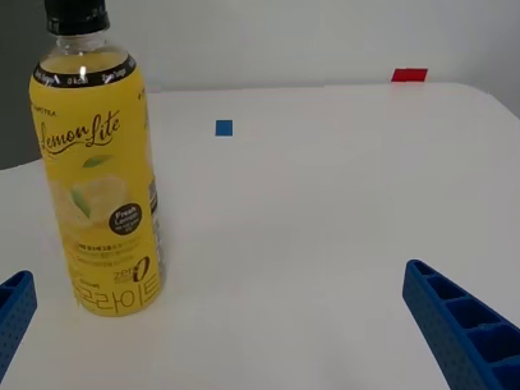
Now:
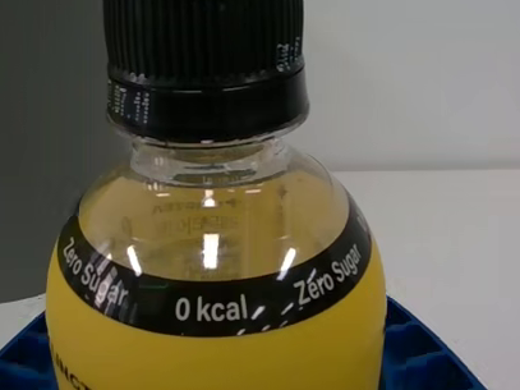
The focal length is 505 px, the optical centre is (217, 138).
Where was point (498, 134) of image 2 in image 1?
[336, 62]
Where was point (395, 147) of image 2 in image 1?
[266, 72]
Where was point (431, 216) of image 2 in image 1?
[280, 115]
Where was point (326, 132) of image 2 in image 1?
[217, 62]
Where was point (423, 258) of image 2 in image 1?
[267, 138]
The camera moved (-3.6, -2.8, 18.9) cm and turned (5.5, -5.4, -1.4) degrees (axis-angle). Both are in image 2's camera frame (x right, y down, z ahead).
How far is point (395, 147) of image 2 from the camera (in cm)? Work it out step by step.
Match in image 1: (266, 72)
Lens distortion: small
Without the rotation = (266, 72) rotated by (-5.5, 5.4, 1.4) degrees = (315, 122)
Parallax in x = 315 − 395 = -80 px
Pixels from centre = 315 − 217 = 98 px
Depth = (focal length × move right − pixels from centre × move ahead) / parallax = (505 × (-3.6) − 98 × 18.9) / (-80) = (-1818 − 1852.2) / (-80) = -3670.2 / (-80) = 45.9 cm
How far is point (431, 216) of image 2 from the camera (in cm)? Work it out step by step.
Match in image 1: (280, 115)
Lens distortion: small
Without the rotation = (280, 115) rotated by (-5.5, 5.4, 1.4) degrees = (329, 166)
Parallax in x = 329 − 431 = -102 px
Pixels from centre = 329 − 217 = 112 px
Depth = (focal length × move right − pixels from centre × move ahead) / parallax = (505 × (-3.6) − 112 × 18.9) / (-102) = (-1818 − 2116.8) / (-102) = -3934.8 / (-102) = 38.6 cm
